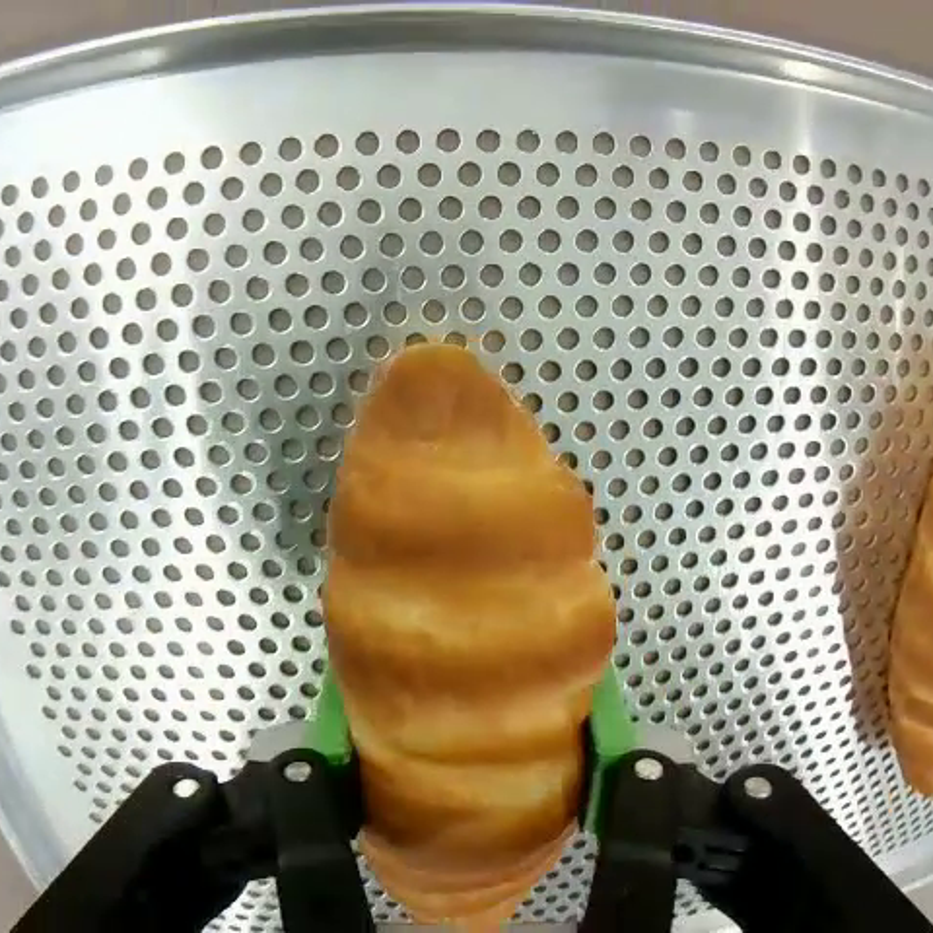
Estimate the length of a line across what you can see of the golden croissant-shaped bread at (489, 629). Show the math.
Real size ≈ 4.6 cm
Endpoints: (330, 656), (612, 609)
Size in the image = √((612 - 330)² + (656 - 609)²) = 286 px
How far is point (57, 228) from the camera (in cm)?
12.6
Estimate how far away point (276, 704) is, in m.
0.170
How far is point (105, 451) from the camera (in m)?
0.143
